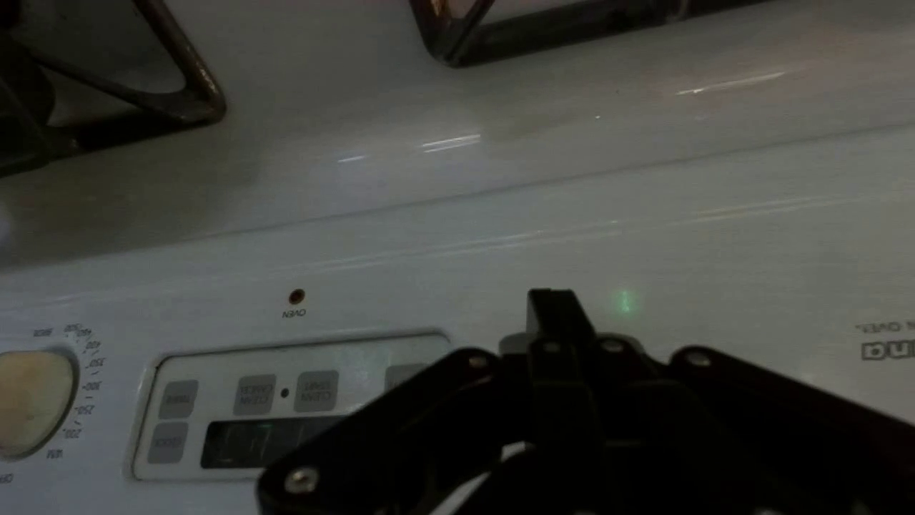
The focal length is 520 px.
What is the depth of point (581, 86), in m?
0.30
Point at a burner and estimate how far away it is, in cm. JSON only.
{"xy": [189, 108], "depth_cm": 33.3}
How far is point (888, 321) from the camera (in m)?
0.16
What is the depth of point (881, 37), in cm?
26.5
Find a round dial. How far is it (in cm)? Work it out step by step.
Position in the image: (36, 373)
Edge pixels: (37, 351), (37, 448)
Apparent size = 448 − 351 = 97 px
Real size ≈ 4.5 cm
Depth = focal length × real size / apparent size = 520 × 4.5 / 97 = 24.1 cm
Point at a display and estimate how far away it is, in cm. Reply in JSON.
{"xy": [246, 444], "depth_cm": 21.2}
